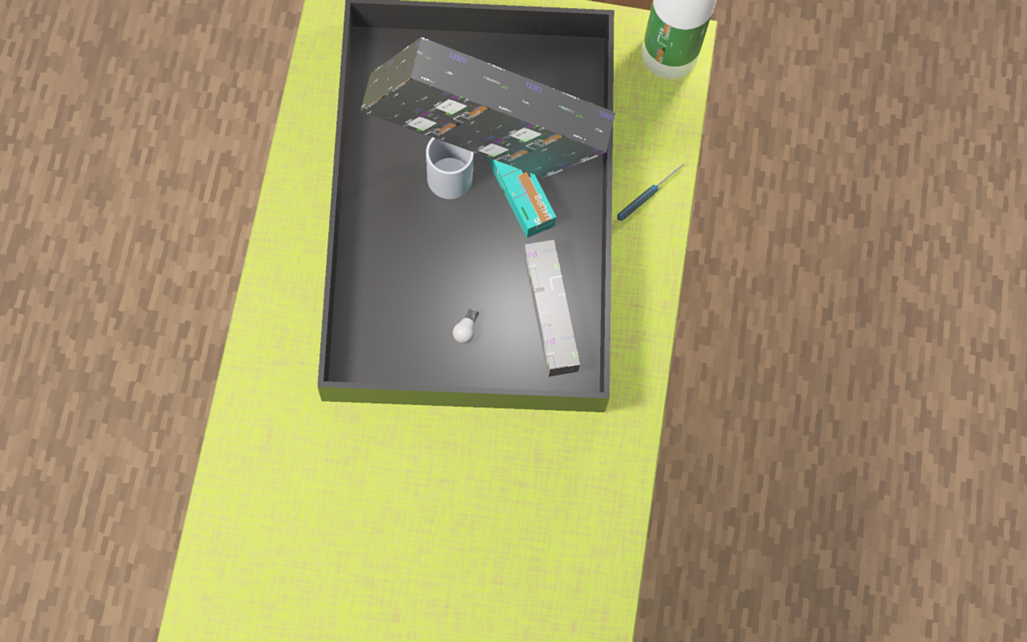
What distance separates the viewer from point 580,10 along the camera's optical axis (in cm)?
238.1

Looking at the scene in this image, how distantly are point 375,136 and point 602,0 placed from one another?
807mm

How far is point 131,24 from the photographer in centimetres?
315.5

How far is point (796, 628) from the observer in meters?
2.83

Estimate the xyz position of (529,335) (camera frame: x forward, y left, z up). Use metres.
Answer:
(2.293, -0.022, -0.020)

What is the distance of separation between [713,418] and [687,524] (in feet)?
0.67

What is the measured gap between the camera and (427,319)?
7.529 feet

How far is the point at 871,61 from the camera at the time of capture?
10.458ft

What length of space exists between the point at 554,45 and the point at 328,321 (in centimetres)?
57.0

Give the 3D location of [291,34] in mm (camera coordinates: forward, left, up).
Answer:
(3160, 438, 565)

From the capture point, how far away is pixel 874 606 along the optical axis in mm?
2844

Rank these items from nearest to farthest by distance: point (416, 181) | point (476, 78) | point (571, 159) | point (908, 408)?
point (476, 78) → point (571, 159) → point (416, 181) → point (908, 408)

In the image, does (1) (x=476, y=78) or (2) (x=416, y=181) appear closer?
(1) (x=476, y=78)

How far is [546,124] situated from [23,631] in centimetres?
137.4

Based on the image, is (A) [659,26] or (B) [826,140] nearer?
(A) [659,26]

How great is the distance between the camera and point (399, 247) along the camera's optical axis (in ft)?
7.64

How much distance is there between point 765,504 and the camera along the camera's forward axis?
9.500 ft
